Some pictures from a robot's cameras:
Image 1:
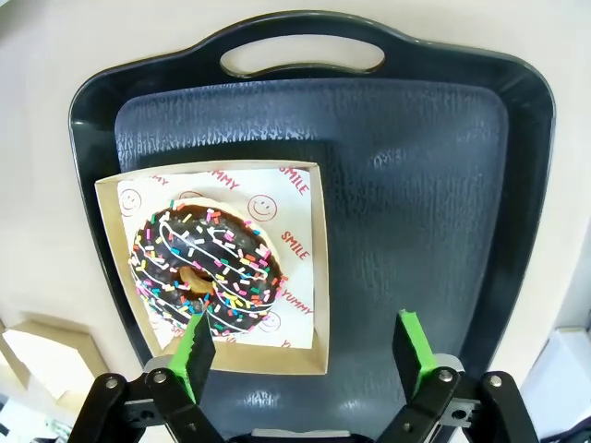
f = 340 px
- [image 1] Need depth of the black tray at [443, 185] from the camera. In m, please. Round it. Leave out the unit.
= 0.19
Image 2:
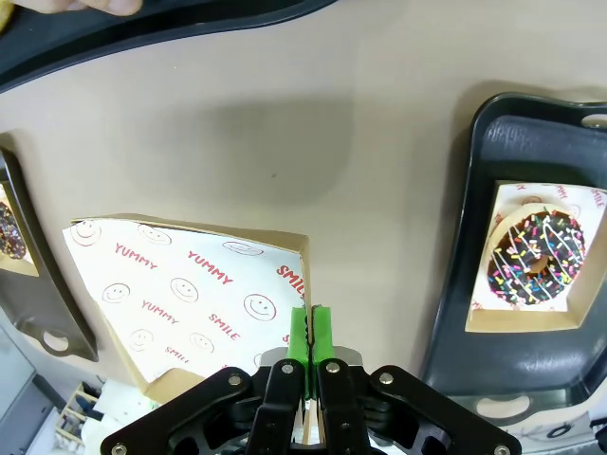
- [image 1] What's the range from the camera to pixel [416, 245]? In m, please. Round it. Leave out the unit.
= 0.21
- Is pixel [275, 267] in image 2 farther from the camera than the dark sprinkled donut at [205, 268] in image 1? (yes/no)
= no
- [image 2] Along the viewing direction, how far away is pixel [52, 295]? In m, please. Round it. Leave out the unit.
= 0.43
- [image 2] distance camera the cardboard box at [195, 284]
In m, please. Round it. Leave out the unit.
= 0.16
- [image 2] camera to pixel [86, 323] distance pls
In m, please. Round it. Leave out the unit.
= 0.46
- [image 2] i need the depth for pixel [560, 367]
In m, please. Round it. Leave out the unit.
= 0.34
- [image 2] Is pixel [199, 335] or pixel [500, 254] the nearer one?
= pixel [199, 335]
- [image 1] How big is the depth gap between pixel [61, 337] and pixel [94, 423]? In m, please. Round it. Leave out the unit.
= 0.20
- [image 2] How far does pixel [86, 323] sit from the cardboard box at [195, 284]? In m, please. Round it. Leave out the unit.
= 0.44
